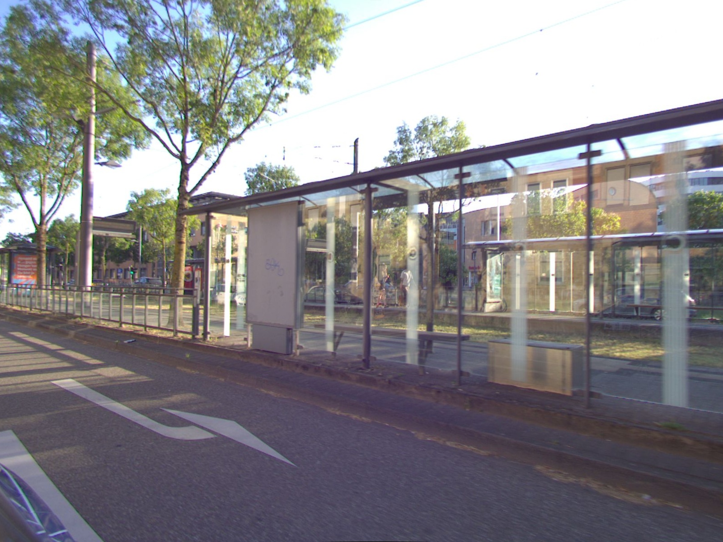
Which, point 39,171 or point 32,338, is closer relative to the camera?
point 32,338

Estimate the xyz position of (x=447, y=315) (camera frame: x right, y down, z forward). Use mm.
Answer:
(3012, 1498, 15622)

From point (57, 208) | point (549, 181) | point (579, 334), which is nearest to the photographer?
point (549, 181)

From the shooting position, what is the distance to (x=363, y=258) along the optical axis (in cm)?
563

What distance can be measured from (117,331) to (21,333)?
4252 millimetres

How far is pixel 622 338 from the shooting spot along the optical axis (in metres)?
11.5

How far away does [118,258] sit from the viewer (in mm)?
67643

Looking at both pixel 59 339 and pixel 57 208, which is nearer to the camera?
pixel 59 339

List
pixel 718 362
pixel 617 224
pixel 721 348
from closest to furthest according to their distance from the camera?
1. pixel 718 362
2. pixel 721 348
3. pixel 617 224

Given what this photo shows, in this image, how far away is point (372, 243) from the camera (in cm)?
566

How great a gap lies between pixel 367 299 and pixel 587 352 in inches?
228

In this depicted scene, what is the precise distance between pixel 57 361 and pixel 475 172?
7915 mm

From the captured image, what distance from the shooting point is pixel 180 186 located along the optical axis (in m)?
10.8

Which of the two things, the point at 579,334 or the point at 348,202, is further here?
the point at 579,334

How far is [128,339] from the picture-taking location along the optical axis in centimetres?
991

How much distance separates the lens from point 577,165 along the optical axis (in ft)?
17.2

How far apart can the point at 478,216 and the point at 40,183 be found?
2485 inches

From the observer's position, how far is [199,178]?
10.8 meters

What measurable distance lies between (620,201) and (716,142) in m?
66.3

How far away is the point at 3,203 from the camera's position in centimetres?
2888

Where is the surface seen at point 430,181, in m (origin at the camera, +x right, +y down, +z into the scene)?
(1.05, -1.30, 6.70)

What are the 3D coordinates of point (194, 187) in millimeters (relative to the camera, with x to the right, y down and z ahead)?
(-3944, -1936, 10853)

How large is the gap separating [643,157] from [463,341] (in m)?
6.67
